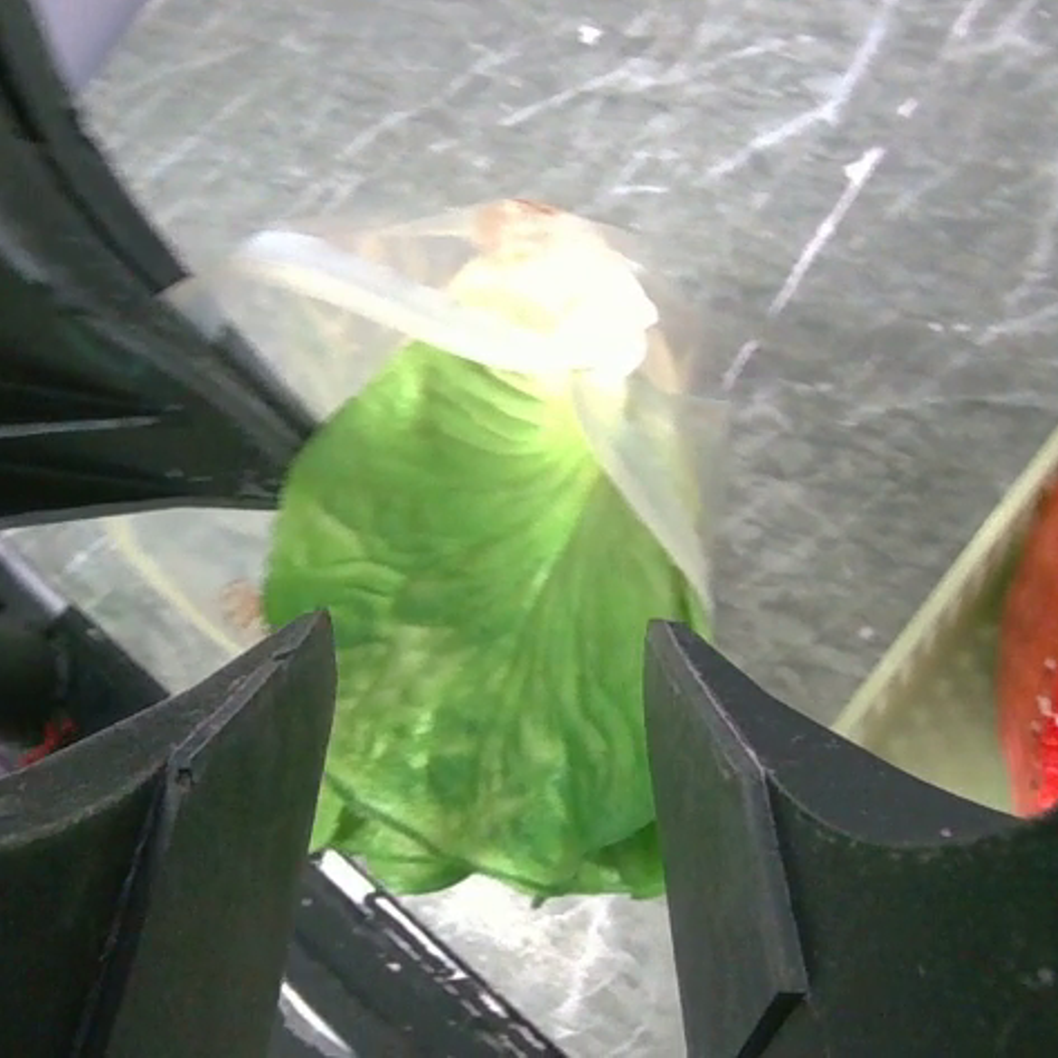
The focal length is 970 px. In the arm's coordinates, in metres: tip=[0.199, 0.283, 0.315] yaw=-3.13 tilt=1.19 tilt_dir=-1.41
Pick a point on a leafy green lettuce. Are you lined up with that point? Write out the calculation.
Leafy green lettuce: at (473, 553)
Where the gripper would land if lowered vertically: (595, 681)
Gap right in the picture ≈ -0.020 m
Gap up in the picture ≈ 0.024 m
Picture right, in the arm's axes = (cos(yaw), sin(yaw)) = (cos(-3.13), sin(-3.13)) = (-1.000, -0.012)
Picture up, in the arm's axes = (-sin(yaw), cos(yaw)) = (0.012, -1.000)
Move = gap right × picture right + gap up × picture up = -0.020 × (-1.000, -0.012) + 0.024 × (0.012, -1.000) = (0.020, -0.024) m
New position = tip + move = (0.199, 0.283) + (0.020, -0.024) = (0.219, 0.259) m
Length of the move = √(0.020² + (-0.024)²) = 0.031 m
Lined up (within 0.02 m)? 0.031 ≥ 0.02, so no
